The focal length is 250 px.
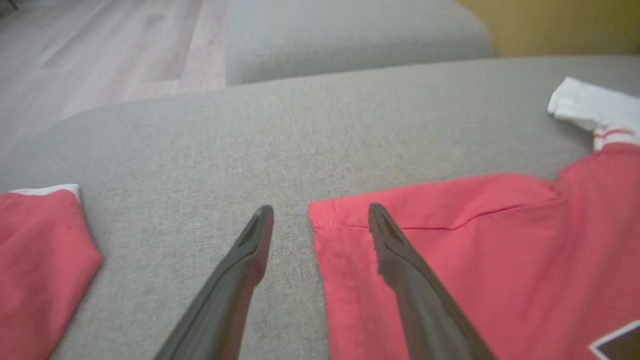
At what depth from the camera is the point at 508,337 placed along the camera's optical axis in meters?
0.117

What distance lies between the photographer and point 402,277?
0.248 feet

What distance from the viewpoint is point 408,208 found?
0.537 feet

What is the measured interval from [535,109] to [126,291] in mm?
373

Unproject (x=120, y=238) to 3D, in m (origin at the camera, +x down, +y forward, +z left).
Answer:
(0.033, 0.161, 0.136)

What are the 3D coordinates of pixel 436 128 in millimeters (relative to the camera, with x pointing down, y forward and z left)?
(-56, 219, -105)

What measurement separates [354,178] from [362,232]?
0.155 feet

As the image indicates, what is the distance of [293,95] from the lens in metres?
0.270

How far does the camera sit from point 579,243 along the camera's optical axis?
0.140 metres

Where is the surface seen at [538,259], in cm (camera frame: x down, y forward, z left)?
(4.0, 13.8, -12.7)

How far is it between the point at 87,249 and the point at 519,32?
75.4cm

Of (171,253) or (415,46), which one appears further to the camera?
(415,46)

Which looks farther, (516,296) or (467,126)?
(467,126)

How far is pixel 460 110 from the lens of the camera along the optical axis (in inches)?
9.34

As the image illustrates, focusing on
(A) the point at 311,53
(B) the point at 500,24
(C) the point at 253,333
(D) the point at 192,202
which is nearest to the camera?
(C) the point at 253,333

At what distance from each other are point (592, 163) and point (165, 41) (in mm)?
1652

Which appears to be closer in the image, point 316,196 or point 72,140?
point 316,196

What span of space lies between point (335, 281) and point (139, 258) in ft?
0.410

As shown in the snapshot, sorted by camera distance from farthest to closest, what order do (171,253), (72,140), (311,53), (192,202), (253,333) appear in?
(311,53) > (72,140) > (192,202) > (171,253) > (253,333)

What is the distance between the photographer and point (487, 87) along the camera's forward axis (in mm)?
267

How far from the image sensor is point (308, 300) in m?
0.136

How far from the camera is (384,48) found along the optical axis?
1.455 ft

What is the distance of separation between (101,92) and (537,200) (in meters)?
1.361
